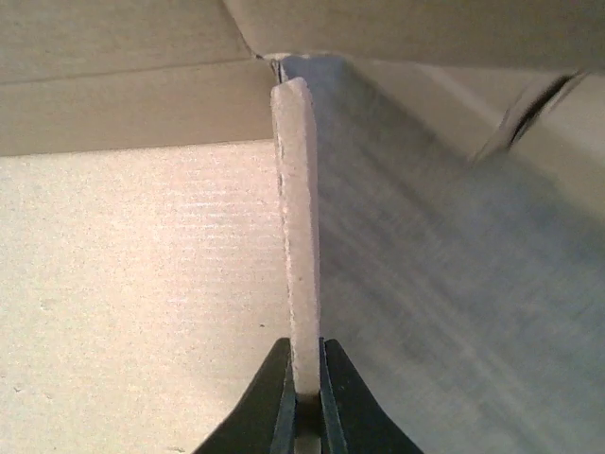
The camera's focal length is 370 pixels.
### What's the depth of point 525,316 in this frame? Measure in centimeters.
The range from the camera to point 525,316 is 30.6 centimeters.

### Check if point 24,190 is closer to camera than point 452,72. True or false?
true

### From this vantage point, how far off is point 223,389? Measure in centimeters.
The depth of point 223,389 is 15.8 centimeters.

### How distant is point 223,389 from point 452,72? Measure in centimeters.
The distance from point 452,72 to point 223,389 is 29.4 centimeters.

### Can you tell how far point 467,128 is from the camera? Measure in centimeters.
Point 467,128 lies at roughly 33.1 centimeters from the camera.

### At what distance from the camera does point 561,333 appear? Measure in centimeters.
From the lens, point 561,333 is about 30.0 centimeters away.

